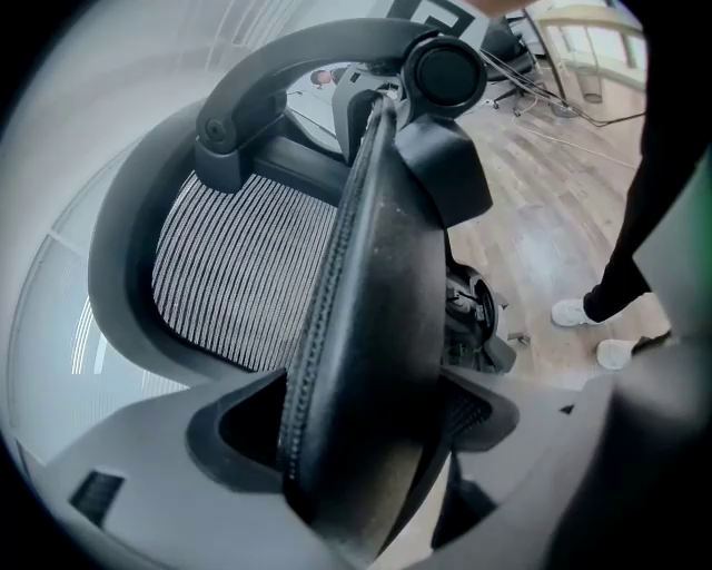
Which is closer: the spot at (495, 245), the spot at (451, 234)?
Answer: the spot at (495, 245)
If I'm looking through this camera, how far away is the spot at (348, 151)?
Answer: around 17.6 centimetres
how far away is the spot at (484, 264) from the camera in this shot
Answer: around 85.3 centimetres
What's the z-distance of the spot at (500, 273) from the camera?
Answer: around 76.9 centimetres
